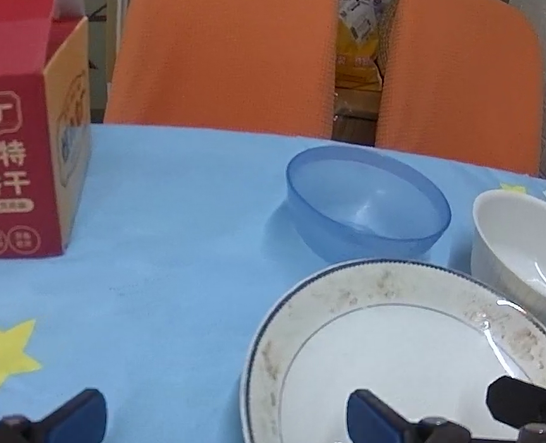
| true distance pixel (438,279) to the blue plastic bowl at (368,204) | 9.3 centimetres |
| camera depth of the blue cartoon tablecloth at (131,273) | 24.3 centimetres |
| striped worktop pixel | Striped worktop not found |
